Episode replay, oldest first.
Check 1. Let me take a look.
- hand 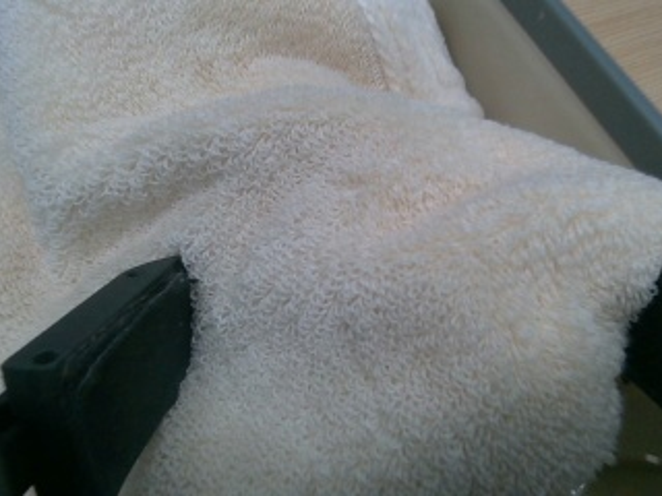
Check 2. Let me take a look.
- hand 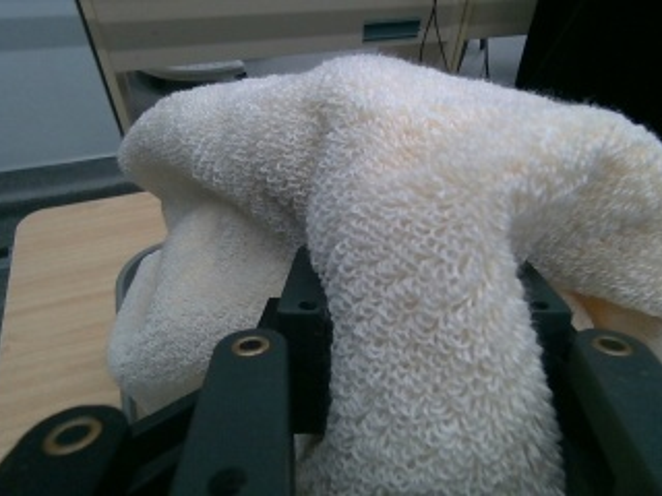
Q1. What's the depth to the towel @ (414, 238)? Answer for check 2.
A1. 7.6 cm

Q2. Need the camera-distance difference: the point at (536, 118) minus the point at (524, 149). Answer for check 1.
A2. 4.5 cm

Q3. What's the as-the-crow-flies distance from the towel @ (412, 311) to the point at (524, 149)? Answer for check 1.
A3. 4.3 cm

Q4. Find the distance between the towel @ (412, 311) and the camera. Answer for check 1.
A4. 7.7 cm

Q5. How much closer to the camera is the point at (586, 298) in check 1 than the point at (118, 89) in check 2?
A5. 124.8 cm

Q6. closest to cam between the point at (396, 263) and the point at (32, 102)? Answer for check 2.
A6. The point at (396, 263)

